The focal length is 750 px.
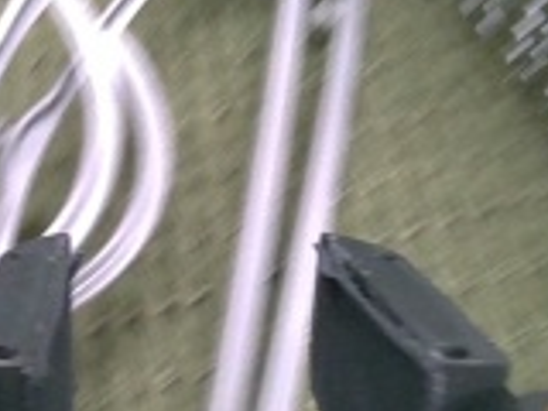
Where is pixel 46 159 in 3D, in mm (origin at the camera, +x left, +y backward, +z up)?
(86, -274, 18)

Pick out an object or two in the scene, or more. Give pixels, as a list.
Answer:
- hangers (272, 340)

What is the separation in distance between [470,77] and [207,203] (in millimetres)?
114

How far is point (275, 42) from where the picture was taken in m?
0.31

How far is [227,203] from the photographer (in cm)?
27.0

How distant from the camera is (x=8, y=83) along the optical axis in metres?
0.30

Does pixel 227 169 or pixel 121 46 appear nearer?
pixel 121 46

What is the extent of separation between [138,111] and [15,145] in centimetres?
4.3

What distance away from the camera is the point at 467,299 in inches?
10.02

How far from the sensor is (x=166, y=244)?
0.26 meters

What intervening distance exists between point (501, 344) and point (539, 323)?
0.046 ft

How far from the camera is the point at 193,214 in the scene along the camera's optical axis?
0.876 ft

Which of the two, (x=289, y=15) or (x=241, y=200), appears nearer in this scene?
(x=241, y=200)

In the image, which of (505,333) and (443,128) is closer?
(505,333)

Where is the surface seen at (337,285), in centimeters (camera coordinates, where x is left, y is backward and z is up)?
(-0.7, -9.5, -1.0)

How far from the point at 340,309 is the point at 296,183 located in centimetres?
18.3

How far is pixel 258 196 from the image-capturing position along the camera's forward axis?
10.60 inches

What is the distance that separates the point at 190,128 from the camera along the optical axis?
0.944ft
